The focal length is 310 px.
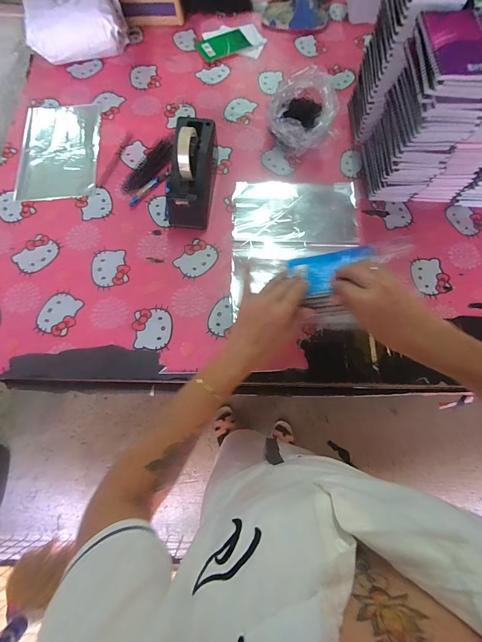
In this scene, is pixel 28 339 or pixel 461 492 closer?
pixel 28 339

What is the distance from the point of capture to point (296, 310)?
423mm

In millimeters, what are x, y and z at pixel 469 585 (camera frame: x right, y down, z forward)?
(130, 149, 178)

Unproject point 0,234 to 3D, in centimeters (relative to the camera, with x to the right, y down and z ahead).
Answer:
(-49.3, -18.0, 65.0)

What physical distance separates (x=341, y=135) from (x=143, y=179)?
0.465 m

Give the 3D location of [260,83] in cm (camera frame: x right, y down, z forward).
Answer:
(5.2, -60.3, 75.6)

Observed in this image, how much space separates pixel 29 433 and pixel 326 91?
1.687 m

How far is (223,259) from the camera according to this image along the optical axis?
619 millimetres

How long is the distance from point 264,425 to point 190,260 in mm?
1015

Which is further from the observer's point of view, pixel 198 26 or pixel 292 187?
pixel 198 26

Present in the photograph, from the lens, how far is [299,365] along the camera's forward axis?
1.860ft

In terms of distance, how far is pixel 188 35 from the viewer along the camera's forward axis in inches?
31.31

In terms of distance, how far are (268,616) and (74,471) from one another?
1485mm

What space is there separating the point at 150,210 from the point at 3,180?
1.087ft

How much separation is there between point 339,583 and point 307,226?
0.576m

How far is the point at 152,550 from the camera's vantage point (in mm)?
288

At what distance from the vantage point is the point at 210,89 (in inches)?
29.60

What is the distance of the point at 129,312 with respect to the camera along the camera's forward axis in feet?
1.965

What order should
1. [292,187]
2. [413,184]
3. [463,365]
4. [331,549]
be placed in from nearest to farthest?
1. [331,549]
2. [463,365]
3. [413,184]
4. [292,187]

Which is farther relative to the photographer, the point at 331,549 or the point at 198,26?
the point at 198,26

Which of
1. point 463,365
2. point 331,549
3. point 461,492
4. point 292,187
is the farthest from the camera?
point 461,492

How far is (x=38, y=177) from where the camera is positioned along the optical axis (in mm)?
687

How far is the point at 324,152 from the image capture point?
0.690 meters
